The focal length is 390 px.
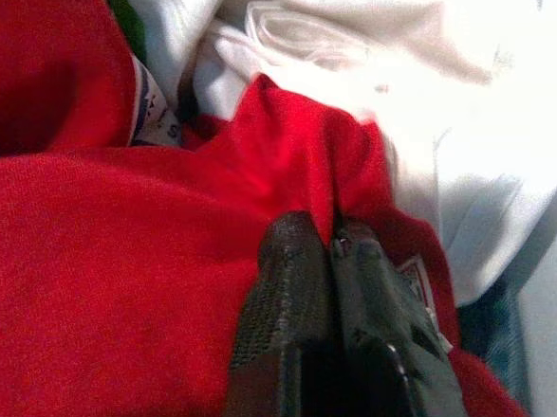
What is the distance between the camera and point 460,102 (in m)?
0.122

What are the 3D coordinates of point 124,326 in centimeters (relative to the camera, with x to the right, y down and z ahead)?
(-3.0, 2.3, 7.7)

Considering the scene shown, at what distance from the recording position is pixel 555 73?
0.118 metres

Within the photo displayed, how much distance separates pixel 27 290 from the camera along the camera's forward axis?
0.259 ft

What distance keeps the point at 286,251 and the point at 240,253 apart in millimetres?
25

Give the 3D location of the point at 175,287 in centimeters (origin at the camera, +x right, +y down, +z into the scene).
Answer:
(-2.2, 1.7, 8.4)

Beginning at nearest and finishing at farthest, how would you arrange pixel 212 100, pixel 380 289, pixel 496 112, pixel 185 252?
pixel 380 289
pixel 185 252
pixel 496 112
pixel 212 100

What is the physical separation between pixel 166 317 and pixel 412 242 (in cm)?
6.2

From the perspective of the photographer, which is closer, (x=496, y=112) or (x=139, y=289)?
(x=139, y=289)

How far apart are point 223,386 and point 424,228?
0.204 feet

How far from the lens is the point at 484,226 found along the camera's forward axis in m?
0.115

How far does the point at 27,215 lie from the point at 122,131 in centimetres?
4.9

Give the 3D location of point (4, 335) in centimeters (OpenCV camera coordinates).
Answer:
(-5.2, 2.4, 7.4)

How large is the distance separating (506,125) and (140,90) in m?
0.122

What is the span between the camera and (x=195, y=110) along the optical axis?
0.169 metres

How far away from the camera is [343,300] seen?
2.56 inches

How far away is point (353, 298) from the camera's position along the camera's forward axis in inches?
2.53

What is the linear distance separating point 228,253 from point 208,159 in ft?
0.103

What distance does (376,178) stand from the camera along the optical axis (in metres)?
0.093

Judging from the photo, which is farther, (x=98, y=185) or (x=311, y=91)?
(x=311, y=91)

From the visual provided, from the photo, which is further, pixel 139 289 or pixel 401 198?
pixel 401 198

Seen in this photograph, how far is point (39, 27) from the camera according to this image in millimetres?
105

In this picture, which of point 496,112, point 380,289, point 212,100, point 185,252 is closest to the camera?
point 380,289
